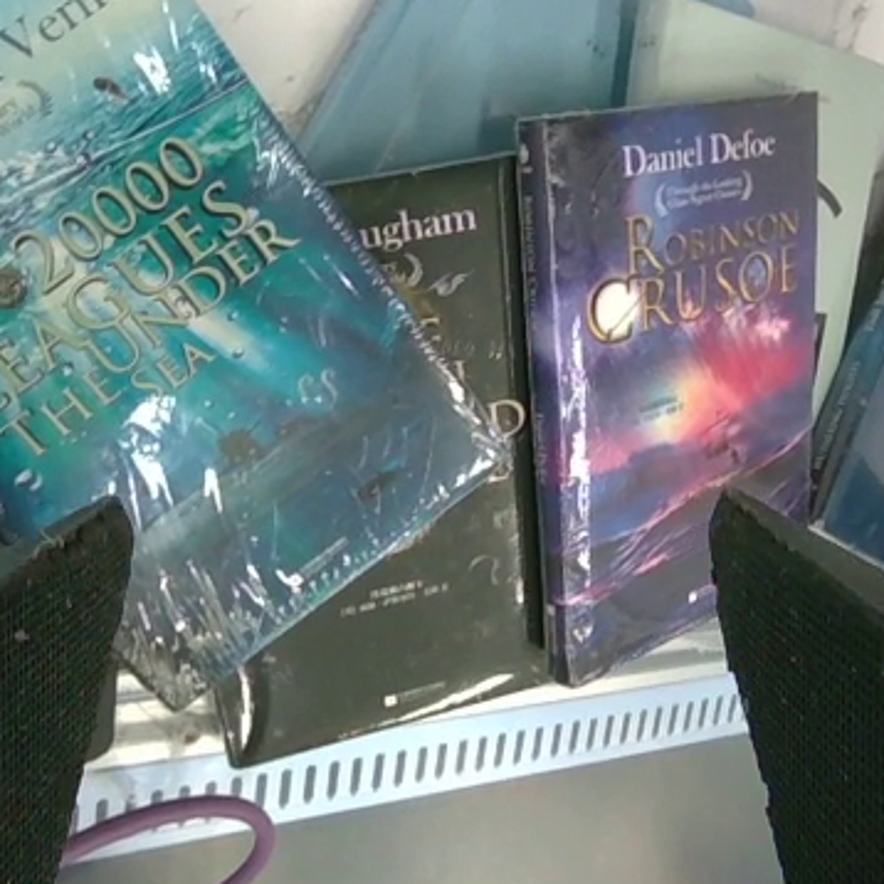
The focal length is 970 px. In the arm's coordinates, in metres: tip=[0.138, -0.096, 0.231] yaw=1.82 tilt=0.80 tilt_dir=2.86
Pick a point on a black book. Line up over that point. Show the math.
Black book: pixel (438, 633)
Going straight down, the gripper lands at: (164, 347)
Error right in the image ≈ 0.102 m
Error up in the image ≈ -0.125 m
Image right, in the arm's axes = (cos(yaw), sin(yaw)) = (cos(1.82), sin(1.82)) = (-0.247, 0.969)
Image up, in the arm's axes = (-sin(yaw), cos(yaw)) = (-0.969, -0.247)
Move = error right * image right + error up * image up = 0.102 * (-0.247, 0.969) + (-0.125) * (-0.969, -0.247) = (0.096, 0.130) m
Target = tip + move = (0.138, -0.096) + (0.096, 0.130) = (0.234, 0.034) m
Distance to move = sqrt(0.096^2 + 0.130^2) = 0.162 m
Lined up already (within 0.02 m)? 0.162 >= 0.02, so no
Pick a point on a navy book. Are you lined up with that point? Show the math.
Navy book: pixel (667, 216)
Going straight down, the gripper lands at: (164, 347)
Error right in the image ≈ 0.182 m
Error up in the image ≈ 0.037 m
Image right, in the arm's axes = (cos(yaw), sin(yaw)) = (cos(1.82), sin(1.82)) = (-0.247, 0.969)
Image up, in the arm's axes = (-sin(yaw), cos(yaw)) = (-0.969, -0.247)
Move = error right * image right + error up * image up = 0.182 * (-0.247, 0.969) + 0.037 * (-0.969, -0.247) = (-0.081, 0.167) m
Target = tip + move = (0.138, -0.096) + (-0.081, 0.167) = (0.057, 0.071) m
Distance to move = sqrt((-0.081)^2 + 0.167^2) = 0.186 m
Lined up (within 0.02 m)? 0.186 >= 0.02, so no
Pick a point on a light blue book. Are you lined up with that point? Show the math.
Light blue book: pixel (497, 23)
Going straight down, the gripper lands at: (164, 347)
Error right in the image ≈ 0.141 m
Error up in the image ≈ 0.110 m
Image right, in the arm's axes = (cos(yaw), sin(yaw)) = (cos(1.82), sin(1.82)) = (-0.247, 0.969)
Image up, in the arm's axes = (-sin(yaw), cos(yaw)) = (-0.969, -0.247)
Move = error right * image right + error up * image up = 0.141 * (-0.247, 0.969) + 0.110 * (-0.969, -0.247) = (-0.141, 0.109) m
Target = tip + move = (0.138, -0.096) + (-0.141, 0.109) = (-0.003, 0.013) m
Distance to move = sqrt((-0.141)^2 + 0.109^2) = 0.178 m
Lined up (within 0.02 m)? 0.178 >= 0.02, so no
